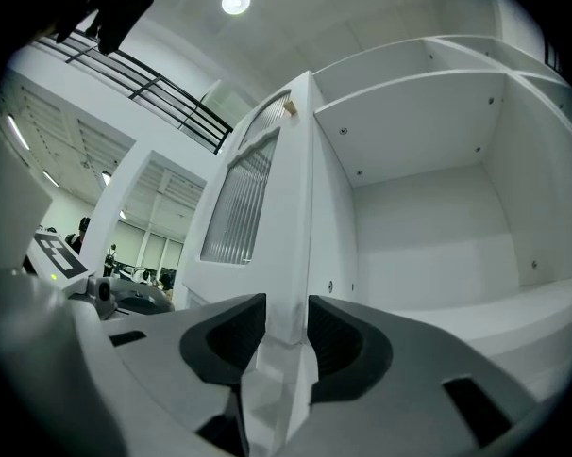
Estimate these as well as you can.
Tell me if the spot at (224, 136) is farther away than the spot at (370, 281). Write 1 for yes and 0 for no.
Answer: 1
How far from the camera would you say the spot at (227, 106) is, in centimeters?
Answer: Roughly 275.2 cm
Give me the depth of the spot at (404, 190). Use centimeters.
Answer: Roughly 29.1 cm
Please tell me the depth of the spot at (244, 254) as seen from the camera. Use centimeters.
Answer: Roughly 17.9 cm
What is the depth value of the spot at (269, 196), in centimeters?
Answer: Roughly 16.9 cm
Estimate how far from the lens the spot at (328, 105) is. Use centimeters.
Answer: Roughly 19.4 cm
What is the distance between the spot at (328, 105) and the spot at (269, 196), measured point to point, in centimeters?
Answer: Roughly 20.0 cm
